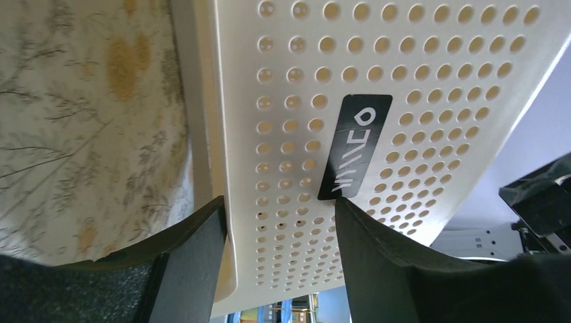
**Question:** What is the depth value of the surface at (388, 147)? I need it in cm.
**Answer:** 13.9

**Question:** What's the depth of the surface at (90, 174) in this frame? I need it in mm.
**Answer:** 183

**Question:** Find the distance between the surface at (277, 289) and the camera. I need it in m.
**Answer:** 0.203

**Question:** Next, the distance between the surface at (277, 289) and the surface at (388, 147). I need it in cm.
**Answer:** 12.9

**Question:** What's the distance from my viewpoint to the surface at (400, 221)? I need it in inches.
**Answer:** 7.0

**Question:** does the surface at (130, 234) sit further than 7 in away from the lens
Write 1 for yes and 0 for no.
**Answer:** 1

